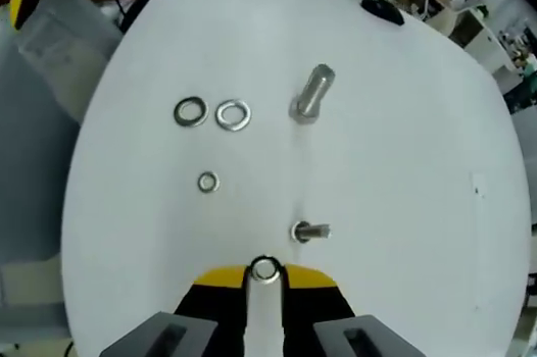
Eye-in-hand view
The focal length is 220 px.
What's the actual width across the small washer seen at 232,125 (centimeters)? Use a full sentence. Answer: Side to side, the width of the small washer seen at 232,125 is about 3.4 centimetres.
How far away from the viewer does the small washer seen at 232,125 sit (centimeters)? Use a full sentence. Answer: The picture puts the small washer seen at 232,125 at a depth of 20.5 centimetres.
